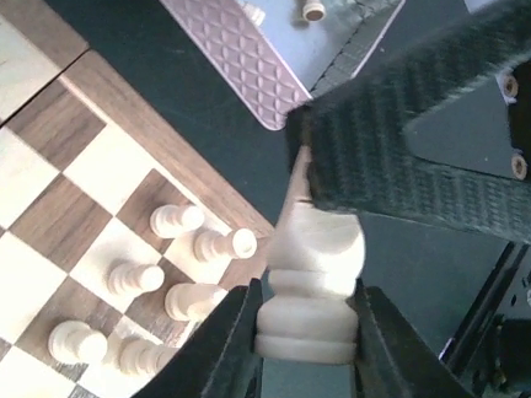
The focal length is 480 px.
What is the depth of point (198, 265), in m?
0.238
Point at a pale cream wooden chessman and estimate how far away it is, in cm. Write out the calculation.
Position in the image: (306, 324)
Endpoints: (269, 250), (363, 261)
Apparent span = √((363 - 269)² + (261 - 250)²) = 95 px
Physical span ≈ 1.7 cm
Depth = focal length · physical span / apparent span = 480 · 1.7 / 95 = 8.6 cm
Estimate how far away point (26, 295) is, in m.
0.183
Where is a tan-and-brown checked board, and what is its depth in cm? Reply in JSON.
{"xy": [44, 165], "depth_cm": 19.8}
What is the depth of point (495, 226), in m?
0.075
